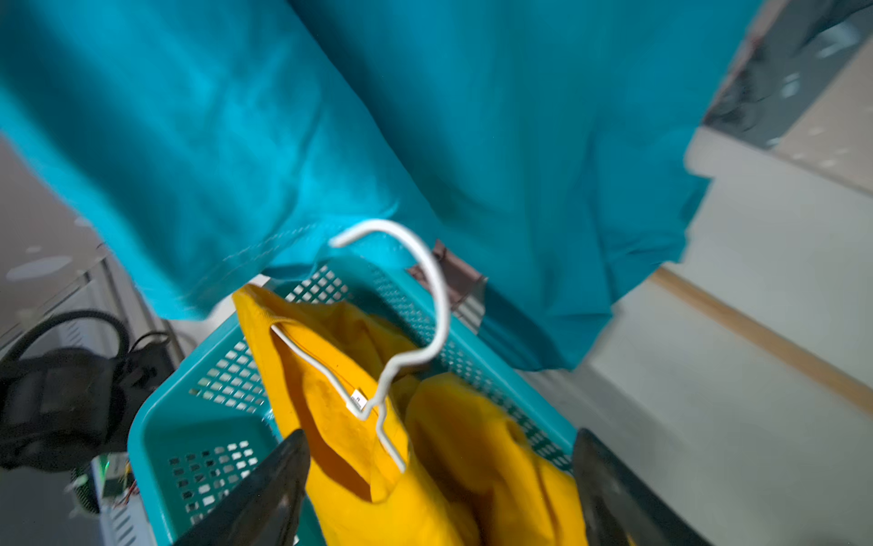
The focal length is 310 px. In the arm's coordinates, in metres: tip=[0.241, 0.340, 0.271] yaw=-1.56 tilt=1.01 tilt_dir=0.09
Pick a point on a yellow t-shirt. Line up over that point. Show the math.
Yellow t-shirt: pixel (477, 492)
Where the gripper would land: (465, 456)
Error right in the image ~ 0.007 m
Error up in the image ~ -0.019 m
Image right, in the arm's axes = (cos(yaw), sin(yaw)) = (cos(-1.56), sin(-1.56)) = (0.011, -1.000)
Image up, in the arm's axes = (-sin(yaw), cos(yaw)) = (1.000, 0.011)
Move = error right * image right + error up * image up = 0.007 * (0.011, -1.000) + (-0.019) * (1.000, 0.011) = (-0.019, -0.007) m
Target = tip + move = (0.241, 0.340) + (-0.019, -0.007) = (0.222, 0.333) m
Length of the move = sqrt((-0.019)**2 + (-0.007)**2) = 0.02025 m
Lined up already (within 0.02 m)? 0.02025 >= 0.02, so no
